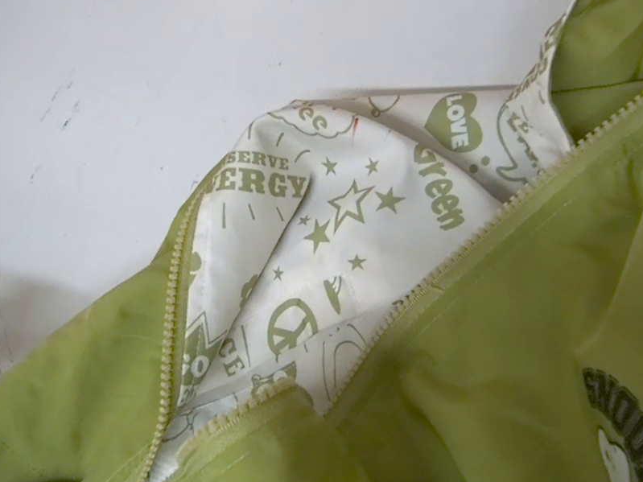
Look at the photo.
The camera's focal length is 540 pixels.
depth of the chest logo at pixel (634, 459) 14.4 centimeters.
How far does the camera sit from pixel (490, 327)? 21.6 centimeters.
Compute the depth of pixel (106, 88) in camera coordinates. 39.0 centimeters.
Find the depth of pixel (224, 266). 25.0 centimeters.
